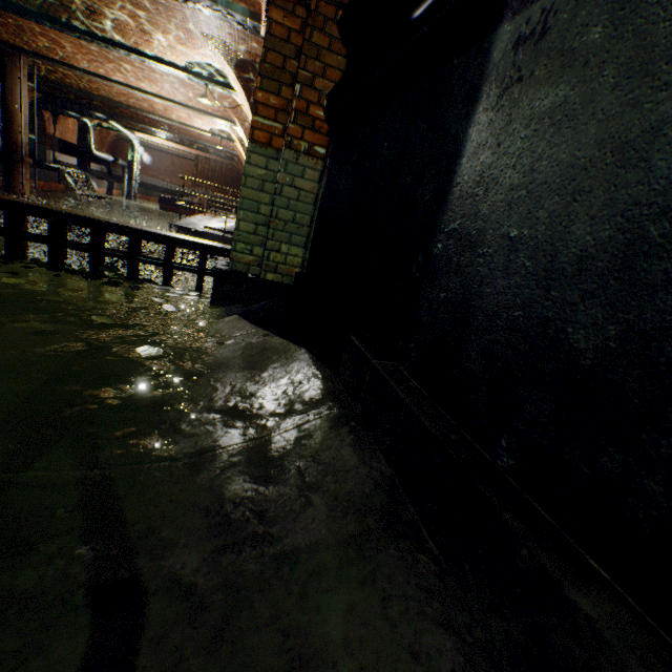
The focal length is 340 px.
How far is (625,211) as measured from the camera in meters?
0.64

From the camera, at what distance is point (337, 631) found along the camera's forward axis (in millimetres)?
707

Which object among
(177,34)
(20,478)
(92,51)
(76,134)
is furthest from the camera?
(76,134)

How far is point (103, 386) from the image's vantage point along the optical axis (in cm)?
170

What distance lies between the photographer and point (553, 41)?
33.7 inches

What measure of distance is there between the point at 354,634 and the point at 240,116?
17.4m

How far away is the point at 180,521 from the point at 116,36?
44.6ft

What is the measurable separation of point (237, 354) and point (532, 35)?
1.92 m

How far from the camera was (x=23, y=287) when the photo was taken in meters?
3.02

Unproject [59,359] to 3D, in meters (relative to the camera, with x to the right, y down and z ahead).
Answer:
(-1.71, 0.15, 2.08)

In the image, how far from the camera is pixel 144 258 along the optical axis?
3.19 m

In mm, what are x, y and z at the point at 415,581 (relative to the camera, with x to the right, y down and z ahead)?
(177, 548, 751)

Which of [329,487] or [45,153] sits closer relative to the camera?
[329,487]

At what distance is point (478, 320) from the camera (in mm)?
973

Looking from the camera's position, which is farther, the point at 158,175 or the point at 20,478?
the point at 158,175

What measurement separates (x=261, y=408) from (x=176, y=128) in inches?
1062

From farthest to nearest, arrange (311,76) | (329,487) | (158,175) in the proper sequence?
(158,175), (311,76), (329,487)

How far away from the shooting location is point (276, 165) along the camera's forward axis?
2.94m

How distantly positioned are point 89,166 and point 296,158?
3999cm

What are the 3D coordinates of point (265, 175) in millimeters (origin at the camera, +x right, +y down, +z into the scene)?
(-621, -1403, 2943)

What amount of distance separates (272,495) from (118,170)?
162 ft

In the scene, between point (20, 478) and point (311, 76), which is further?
point (311, 76)

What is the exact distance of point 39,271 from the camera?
3.00m
